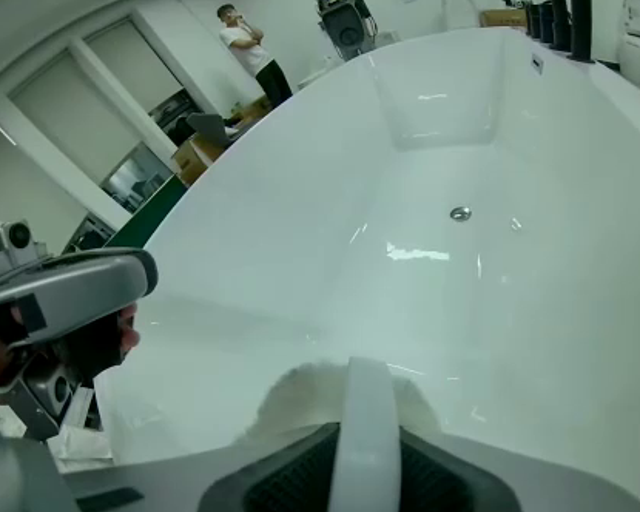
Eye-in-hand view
Point x=574, y=245 is at a depth of 0.392 metres.
Between point x=327, y=107 and point x=199, y=141, the one lying at greater depth is point x=199, y=141.
Point x=569, y=369 appears at a camera distance of 0.255 metres.
